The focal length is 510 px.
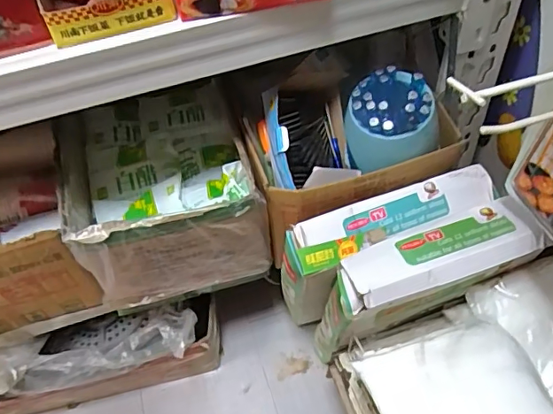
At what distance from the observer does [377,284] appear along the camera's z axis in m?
0.519

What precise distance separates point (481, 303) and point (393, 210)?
0.158m

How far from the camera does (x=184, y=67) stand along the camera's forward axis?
508 mm

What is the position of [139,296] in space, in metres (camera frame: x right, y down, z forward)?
(-0.178, 0.117, 0.658)

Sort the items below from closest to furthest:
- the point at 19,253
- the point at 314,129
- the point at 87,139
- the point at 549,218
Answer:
1. the point at 549,218
2. the point at 19,253
3. the point at 314,129
4. the point at 87,139

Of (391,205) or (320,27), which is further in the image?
(391,205)

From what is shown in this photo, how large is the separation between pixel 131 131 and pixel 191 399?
1.426 feet

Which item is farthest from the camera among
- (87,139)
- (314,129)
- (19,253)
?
(87,139)

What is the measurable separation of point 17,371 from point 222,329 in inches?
12.78

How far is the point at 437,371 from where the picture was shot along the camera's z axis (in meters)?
0.512

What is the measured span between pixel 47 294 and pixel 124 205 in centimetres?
15.1

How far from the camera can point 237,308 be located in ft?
2.995

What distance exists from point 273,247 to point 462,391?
287 millimetres

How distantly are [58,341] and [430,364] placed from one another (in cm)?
57.2

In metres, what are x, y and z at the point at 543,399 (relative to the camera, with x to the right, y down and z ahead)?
(0.263, 0.190, 0.498)

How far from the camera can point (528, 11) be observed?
606mm

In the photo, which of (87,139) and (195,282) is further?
(87,139)

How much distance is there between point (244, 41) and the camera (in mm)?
509

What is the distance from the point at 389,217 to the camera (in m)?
0.604

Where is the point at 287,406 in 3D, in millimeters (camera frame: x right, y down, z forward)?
(17, 311, 786)

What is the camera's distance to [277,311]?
88.8 centimetres

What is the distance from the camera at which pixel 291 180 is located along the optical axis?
1.988 ft
